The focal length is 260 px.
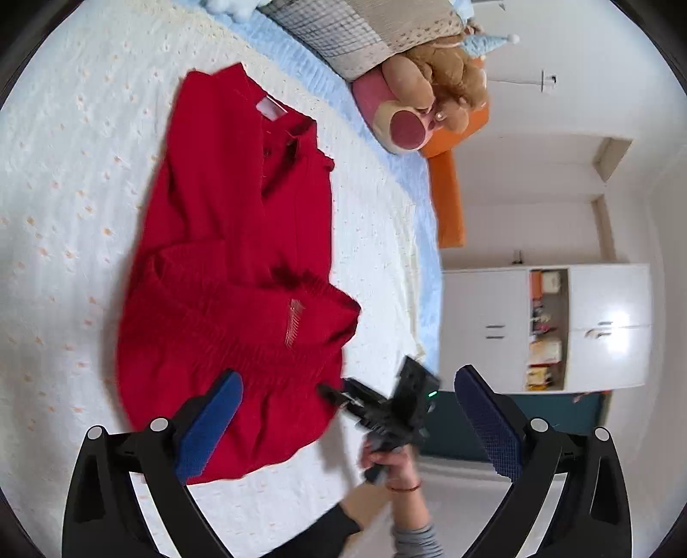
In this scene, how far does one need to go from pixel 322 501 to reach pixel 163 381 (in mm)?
419

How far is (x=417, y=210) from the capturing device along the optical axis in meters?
0.91

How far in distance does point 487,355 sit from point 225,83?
7.416ft

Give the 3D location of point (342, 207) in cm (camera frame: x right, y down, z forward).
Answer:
(-0.5, -16.5, 48.5)

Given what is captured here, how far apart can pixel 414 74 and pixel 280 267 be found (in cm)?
60.3

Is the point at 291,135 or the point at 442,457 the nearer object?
the point at 291,135

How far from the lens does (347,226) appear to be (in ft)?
1.62

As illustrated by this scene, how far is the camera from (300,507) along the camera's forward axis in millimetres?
355

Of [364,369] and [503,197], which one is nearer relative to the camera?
[364,369]

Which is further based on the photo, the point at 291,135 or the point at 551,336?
the point at 551,336

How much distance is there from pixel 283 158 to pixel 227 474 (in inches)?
15.04

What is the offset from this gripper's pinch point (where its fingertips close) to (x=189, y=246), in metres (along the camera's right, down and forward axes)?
(-0.138, -0.078, 0.075)

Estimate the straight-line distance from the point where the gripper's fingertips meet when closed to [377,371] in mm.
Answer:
458

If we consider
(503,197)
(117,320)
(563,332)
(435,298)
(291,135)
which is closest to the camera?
(117,320)

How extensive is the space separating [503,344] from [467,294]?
20.46 inches

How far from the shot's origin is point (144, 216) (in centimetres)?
18.9

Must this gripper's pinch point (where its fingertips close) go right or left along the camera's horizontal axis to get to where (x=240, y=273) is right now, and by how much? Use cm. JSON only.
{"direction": "left", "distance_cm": 10.6}

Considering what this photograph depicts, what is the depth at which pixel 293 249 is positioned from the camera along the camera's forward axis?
1.116ft

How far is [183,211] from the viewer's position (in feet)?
0.68

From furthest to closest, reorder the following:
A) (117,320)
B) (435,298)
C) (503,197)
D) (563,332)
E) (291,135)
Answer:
1. (503,197)
2. (563,332)
3. (435,298)
4. (291,135)
5. (117,320)

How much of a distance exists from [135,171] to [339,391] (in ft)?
1.11

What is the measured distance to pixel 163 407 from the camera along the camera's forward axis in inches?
6.66

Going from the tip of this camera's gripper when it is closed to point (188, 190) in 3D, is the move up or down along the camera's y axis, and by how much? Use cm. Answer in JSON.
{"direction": "up", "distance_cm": 13.4}

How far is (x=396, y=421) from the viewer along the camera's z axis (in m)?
0.31

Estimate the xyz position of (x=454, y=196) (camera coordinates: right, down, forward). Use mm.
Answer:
(477, -433, 1041)

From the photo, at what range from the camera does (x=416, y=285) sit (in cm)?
78.8

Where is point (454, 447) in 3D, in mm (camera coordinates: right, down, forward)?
(1128, 1562, 2259)
